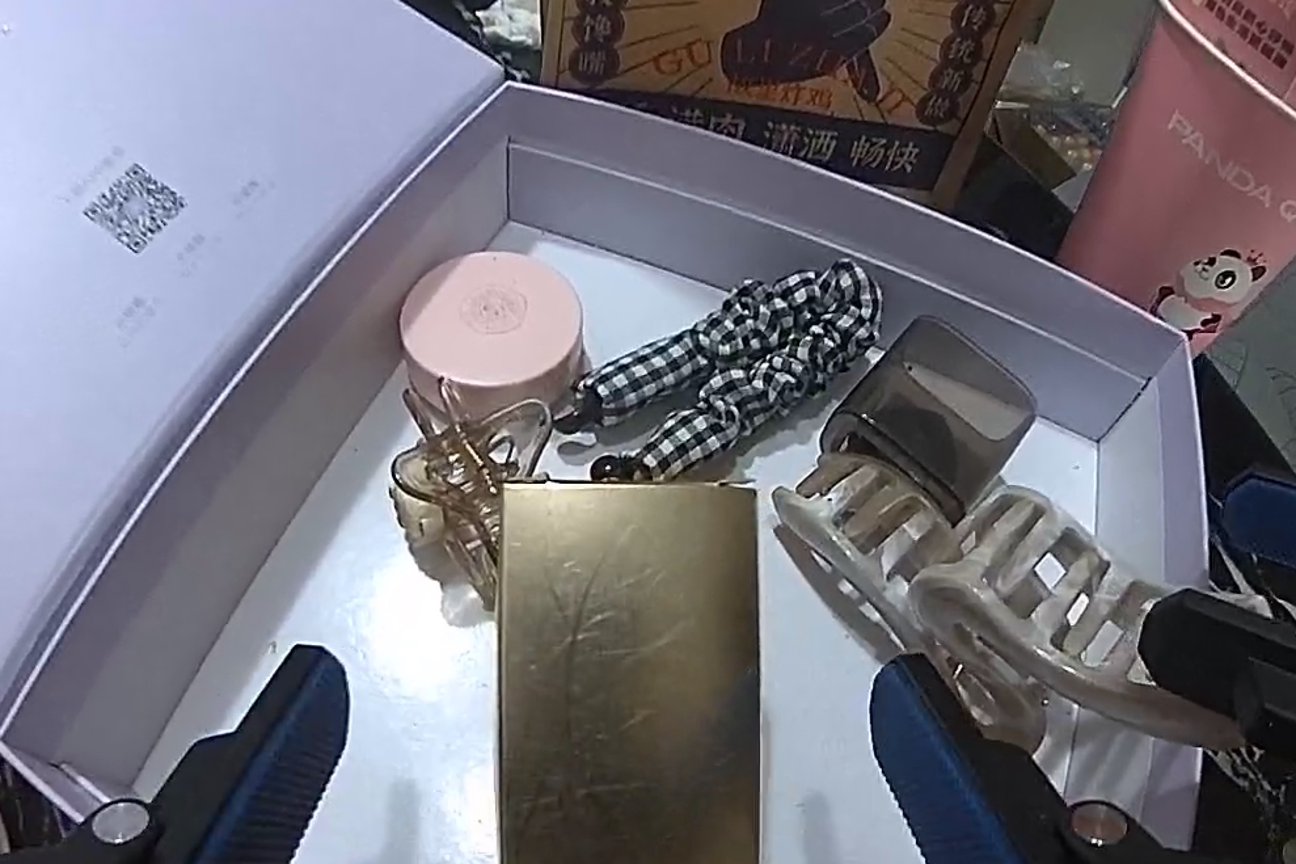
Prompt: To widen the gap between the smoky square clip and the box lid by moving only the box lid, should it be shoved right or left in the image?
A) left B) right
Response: A)

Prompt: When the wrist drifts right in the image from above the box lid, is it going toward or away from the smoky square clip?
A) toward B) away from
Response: A)

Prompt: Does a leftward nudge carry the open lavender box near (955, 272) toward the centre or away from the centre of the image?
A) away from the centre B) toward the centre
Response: B)

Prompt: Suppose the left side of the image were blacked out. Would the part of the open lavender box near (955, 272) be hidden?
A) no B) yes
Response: A)

